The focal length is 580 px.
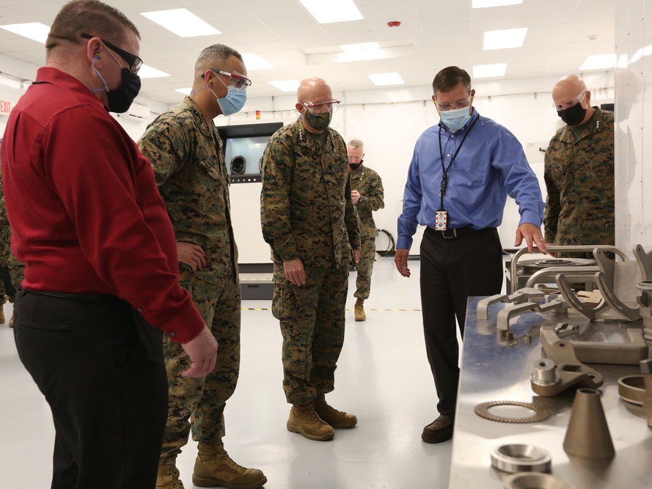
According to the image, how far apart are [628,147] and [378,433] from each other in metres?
1.88

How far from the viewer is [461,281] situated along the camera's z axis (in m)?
2.63

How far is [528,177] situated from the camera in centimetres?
253

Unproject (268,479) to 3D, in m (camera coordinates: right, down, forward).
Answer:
(-0.24, 0.96, 2.37)

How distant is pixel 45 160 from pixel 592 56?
1049cm

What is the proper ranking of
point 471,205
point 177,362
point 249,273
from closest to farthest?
1. point 177,362
2. point 471,205
3. point 249,273

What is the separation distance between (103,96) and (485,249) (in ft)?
5.83

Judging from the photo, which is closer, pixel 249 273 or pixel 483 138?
pixel 483 138

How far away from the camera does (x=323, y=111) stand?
9.14 ft

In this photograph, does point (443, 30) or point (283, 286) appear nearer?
point (283, 286)

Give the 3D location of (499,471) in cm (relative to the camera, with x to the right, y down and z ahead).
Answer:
(23, 30, 77)

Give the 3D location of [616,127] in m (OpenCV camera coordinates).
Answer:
(1.58, -0.64, 3.20)

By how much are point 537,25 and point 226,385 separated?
7532 millimetres

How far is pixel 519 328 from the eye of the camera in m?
1.60

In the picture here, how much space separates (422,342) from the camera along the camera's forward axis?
464cm

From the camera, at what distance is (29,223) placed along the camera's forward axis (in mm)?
1255

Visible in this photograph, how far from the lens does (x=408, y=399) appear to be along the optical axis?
10.8 feet

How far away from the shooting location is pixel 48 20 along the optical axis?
7.31m

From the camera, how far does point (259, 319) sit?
5.78m

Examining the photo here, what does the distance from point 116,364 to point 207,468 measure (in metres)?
1.21

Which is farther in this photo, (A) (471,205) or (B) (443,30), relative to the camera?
(B) (443,30)

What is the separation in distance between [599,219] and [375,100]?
366 inches

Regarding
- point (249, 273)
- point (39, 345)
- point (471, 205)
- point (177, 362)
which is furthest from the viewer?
point (249, 273)
